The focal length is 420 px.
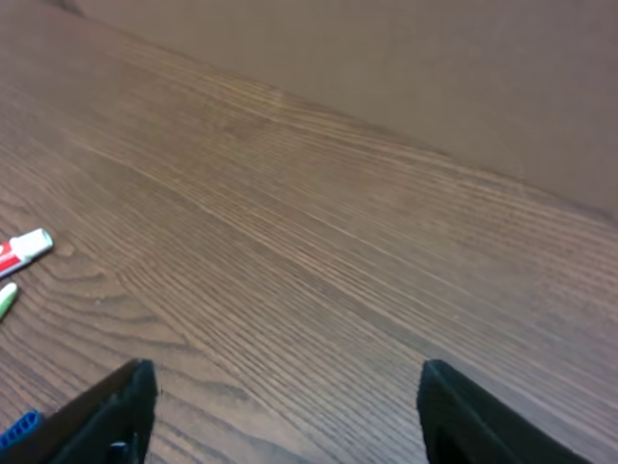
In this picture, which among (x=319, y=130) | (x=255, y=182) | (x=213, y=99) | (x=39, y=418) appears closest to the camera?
(x=39, y=418)

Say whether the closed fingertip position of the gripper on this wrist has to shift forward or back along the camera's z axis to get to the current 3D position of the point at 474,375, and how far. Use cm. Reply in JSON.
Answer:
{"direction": "forward", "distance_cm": 15.9}

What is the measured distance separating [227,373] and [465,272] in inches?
6.84

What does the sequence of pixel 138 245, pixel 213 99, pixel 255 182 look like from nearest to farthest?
pixel 138 245 < pixel 255 182 < pixel 213 99

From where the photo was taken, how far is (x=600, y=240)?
0.31 m

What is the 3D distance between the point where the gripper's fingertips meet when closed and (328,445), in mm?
162

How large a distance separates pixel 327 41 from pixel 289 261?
19.1cm

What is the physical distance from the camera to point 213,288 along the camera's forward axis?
29.7cm

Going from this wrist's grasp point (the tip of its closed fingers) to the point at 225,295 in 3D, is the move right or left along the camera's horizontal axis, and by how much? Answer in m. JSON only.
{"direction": "left", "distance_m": 0.052}

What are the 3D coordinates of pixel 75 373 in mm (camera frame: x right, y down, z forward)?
(-152, 92, 261)

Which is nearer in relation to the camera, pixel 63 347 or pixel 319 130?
pixel 63 347

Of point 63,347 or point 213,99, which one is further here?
point 213,99

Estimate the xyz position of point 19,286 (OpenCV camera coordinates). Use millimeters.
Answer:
(-221, 42, 304)

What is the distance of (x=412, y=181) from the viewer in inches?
13.77

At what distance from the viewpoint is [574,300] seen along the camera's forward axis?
11.01 inches

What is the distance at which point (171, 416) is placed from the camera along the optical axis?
244 mm

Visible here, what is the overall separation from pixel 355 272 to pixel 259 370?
9.5 centimetres

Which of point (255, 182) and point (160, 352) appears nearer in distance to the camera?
point (160, 352)

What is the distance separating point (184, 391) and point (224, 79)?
33.8 cm

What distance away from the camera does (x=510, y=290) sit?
0.29m

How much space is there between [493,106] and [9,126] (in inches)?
18.70

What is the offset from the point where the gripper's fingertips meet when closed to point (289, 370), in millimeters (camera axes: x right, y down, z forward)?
(-6, 51, 164)

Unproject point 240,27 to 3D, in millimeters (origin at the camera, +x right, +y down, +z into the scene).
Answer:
(-68, -201, 406)

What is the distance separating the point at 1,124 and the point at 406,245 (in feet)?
1.46

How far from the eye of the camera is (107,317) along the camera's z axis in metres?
0.29

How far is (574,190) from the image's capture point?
0.32 metres

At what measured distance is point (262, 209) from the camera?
1.113 ft
